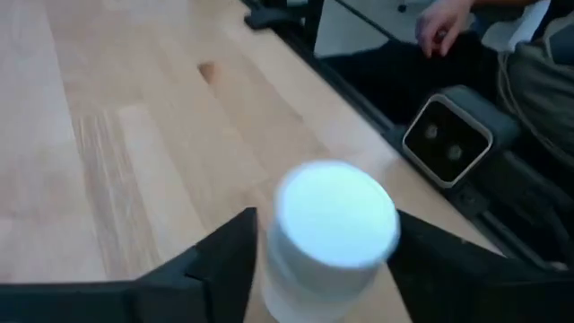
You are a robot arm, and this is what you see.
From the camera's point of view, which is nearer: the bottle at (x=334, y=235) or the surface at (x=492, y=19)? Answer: The bottle at (x=334, y=235) is closer to the camera.
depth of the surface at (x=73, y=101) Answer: I'd estimate 197 millimeters.
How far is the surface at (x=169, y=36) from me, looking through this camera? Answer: About 264 millimeters.
